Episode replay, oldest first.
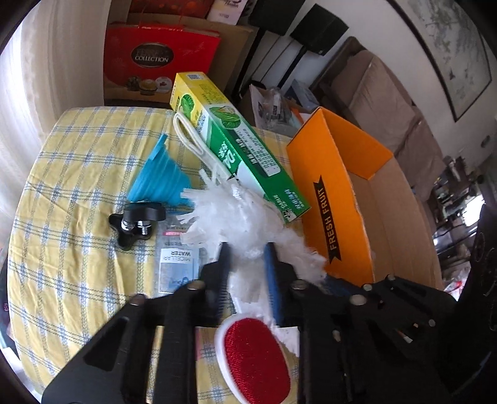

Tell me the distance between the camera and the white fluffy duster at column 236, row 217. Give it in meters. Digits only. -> 0.124
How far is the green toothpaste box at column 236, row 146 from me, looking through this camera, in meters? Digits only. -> 0.177
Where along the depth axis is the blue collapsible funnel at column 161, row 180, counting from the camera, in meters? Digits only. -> 0.145
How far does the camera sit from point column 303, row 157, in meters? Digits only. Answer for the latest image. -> 0.256
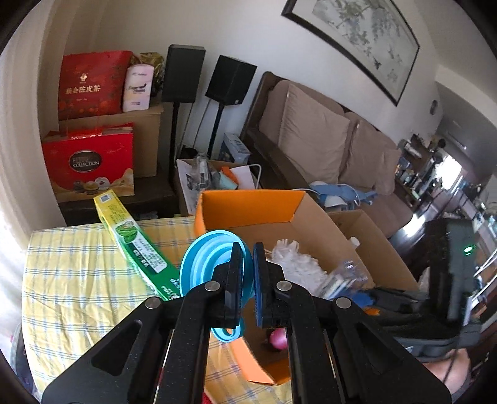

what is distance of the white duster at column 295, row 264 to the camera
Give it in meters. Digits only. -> 0.292
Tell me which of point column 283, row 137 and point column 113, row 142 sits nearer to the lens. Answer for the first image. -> point column 113, row 142
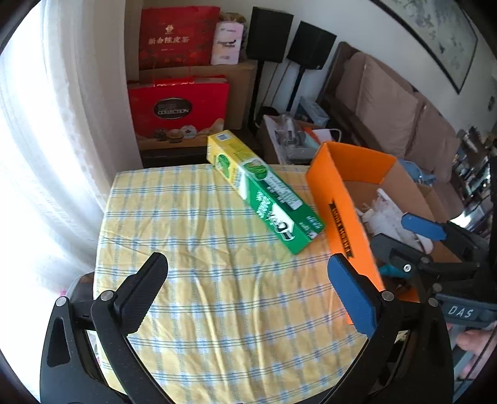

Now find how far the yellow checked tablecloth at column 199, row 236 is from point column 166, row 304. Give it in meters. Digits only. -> 0.108
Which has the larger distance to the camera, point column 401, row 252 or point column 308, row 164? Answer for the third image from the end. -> point column 401, row 252
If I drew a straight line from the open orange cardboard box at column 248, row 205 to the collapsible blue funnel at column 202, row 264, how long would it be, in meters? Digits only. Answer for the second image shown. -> 0.251
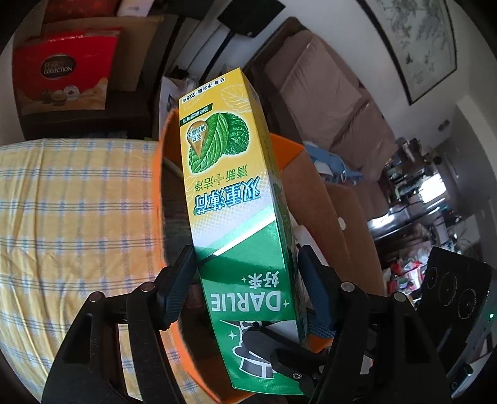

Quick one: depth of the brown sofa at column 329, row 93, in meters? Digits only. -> 0.804
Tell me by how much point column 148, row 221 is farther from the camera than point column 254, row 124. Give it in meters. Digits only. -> 0.112
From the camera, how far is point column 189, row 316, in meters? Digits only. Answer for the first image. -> 0.061
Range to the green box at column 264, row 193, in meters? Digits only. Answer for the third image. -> 0.264
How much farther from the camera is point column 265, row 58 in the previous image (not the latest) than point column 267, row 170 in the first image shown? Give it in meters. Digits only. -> 0.409
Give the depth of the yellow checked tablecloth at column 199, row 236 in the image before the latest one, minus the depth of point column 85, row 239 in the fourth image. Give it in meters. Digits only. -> 0.108
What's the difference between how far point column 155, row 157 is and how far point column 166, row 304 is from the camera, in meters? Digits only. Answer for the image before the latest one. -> 0.376
